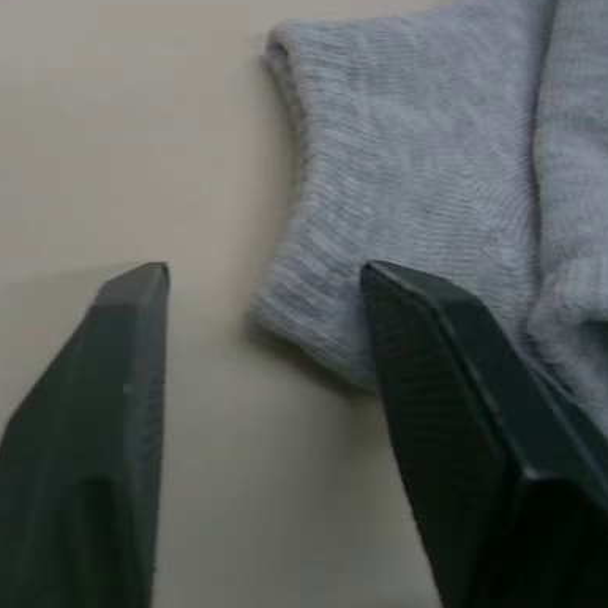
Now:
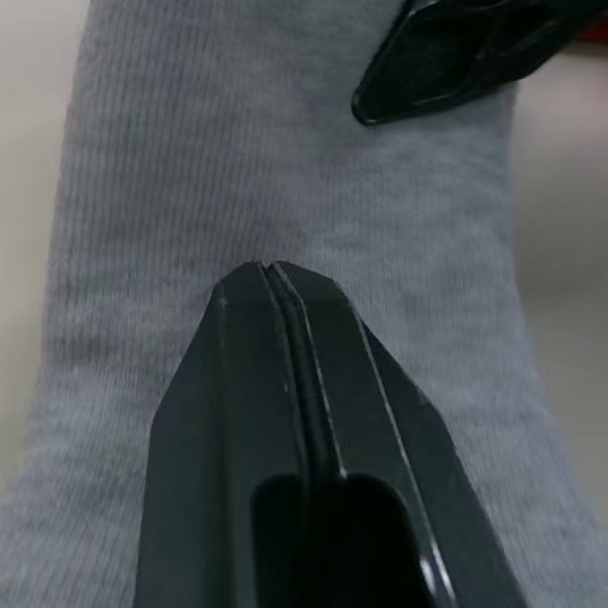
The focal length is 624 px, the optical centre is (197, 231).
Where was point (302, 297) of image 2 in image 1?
on the gripper
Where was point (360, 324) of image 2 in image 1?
on the gripper
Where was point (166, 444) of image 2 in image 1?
on the gripper
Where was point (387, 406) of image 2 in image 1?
on the gripper
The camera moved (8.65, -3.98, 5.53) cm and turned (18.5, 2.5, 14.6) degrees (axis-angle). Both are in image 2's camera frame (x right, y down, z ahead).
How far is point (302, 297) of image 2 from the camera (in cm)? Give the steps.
Match in image 1: it moves with the camera, so can't triangulate
Depth ≈ 7.5 cm
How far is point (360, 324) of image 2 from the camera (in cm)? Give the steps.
Match in image 1: it moves with the camera, so can't triangulate
Depth ≈ 7.3 cm
